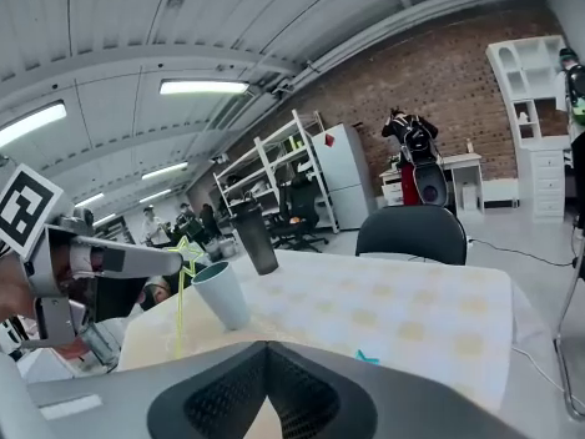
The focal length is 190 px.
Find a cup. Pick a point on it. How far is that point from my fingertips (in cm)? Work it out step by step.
Where the fingertips would meet: at (257, 335), depth ≈ 10.7 cm
Cup: at (216, 282), depth ≈ 30.5 cm
Ahead = object depth − fingertip depth = 30.5 − 10.7 = 19.8 cm
Right of the fingertips ≈ -8.1 cm
Down from the fingertips ≈ 0.6 cm
Distance = √(ahead² + right² + down²) = √(19.8² + (-8.1)² + 0.6²) = 21.4 cm
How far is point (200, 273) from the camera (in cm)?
36.1
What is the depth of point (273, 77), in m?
2.496
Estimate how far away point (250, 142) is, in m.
4.061
